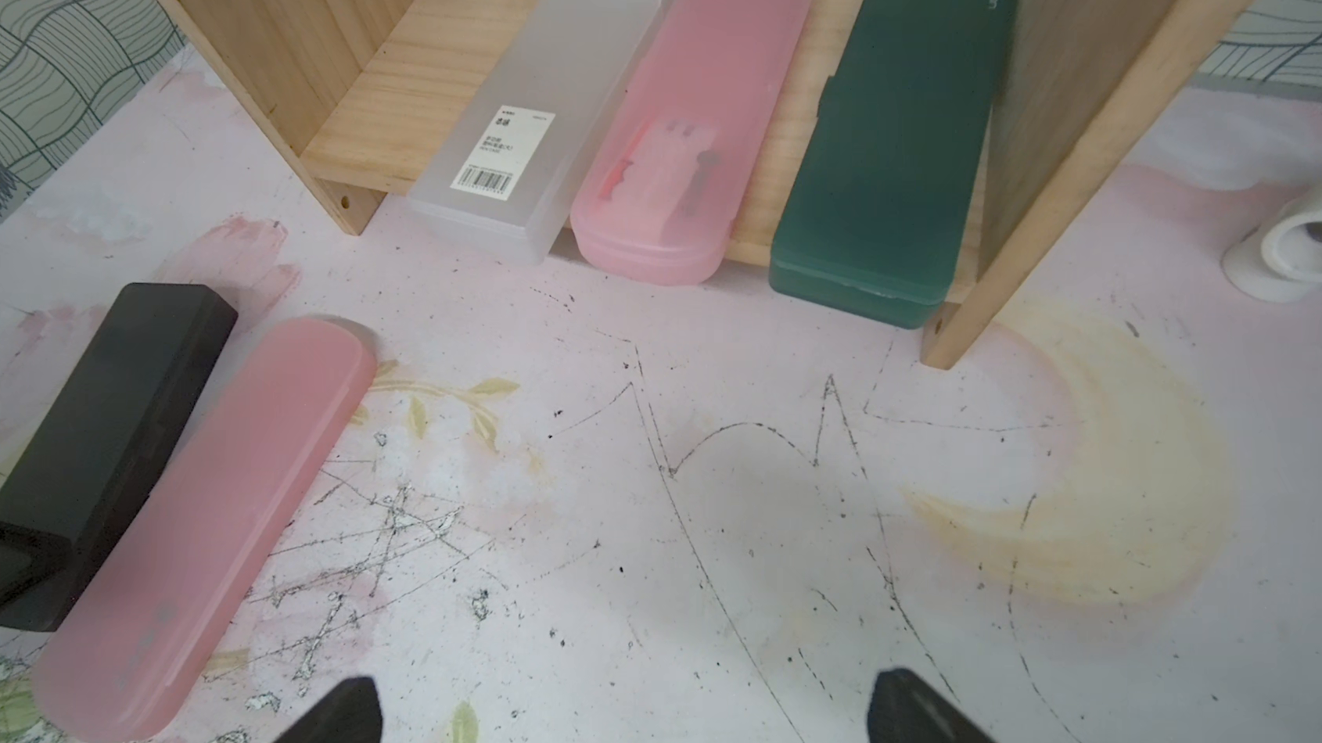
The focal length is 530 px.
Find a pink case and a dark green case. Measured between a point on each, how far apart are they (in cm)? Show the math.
Pink case: pixel (128, 651), depth ~ 25.2 cm
Dark green case: pixel (869, 233), depth ~ 21.1 cm
Offset across the image ~ 37.9 cm
Depth offset = 25.2 - 21.1 = 4.1 cm
Straight-line distance = sqrt(offset across the image**2 + depth offset**2) = sqrt(37.9**2 + 4.1**2) = 38.1 cm
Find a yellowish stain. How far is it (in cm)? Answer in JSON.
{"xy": [1119, 533], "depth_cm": 23.6}
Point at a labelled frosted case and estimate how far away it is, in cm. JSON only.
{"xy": [493, 191], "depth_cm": 24.7}
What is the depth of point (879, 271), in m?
0.20
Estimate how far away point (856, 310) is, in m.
0.22
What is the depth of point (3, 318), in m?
0.39
